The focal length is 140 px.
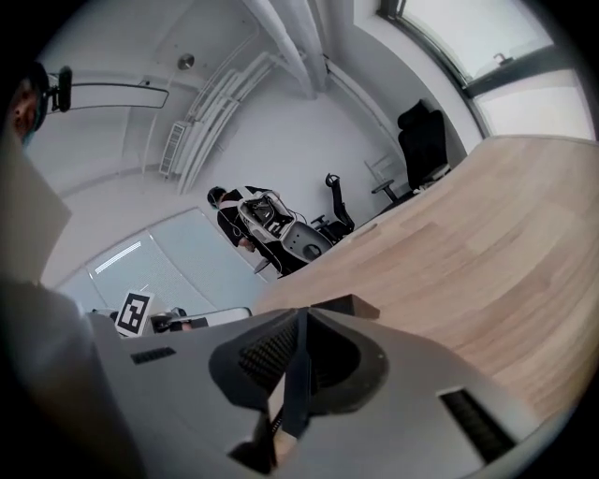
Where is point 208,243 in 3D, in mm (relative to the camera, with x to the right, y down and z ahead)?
(-1644, 66, 2237)

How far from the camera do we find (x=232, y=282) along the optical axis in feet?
7.357

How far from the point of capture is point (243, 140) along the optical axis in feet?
6.374

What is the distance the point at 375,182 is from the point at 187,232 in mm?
3038

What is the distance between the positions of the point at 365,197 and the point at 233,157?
2.240 meters

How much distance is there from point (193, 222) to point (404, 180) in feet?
10.799

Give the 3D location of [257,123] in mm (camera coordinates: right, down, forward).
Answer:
(-678, -1818, 1781)

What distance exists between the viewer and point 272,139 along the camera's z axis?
1.854 m

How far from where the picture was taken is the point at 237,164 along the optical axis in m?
2.126

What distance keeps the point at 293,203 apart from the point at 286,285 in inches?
68.84

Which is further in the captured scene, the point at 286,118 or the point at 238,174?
the point at 238,174

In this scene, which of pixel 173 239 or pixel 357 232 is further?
pixel 173 239

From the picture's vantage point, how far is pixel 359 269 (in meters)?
0.351

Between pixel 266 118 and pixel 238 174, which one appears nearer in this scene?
pixel 266 118

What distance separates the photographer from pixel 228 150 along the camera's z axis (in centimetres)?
205.3

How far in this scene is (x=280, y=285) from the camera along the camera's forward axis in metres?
0.680

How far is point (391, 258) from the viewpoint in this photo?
29.2cm
